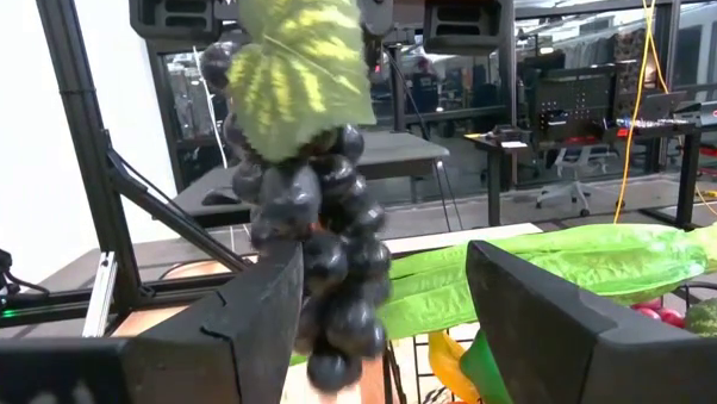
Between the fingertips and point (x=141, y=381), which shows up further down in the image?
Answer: point (x=141, y=381)
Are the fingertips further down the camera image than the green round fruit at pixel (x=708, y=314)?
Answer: no
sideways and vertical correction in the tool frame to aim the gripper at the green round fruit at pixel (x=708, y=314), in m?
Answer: right 0.216 m, down 0.105 m
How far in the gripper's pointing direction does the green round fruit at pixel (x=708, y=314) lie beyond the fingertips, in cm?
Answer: about 10.5 cm
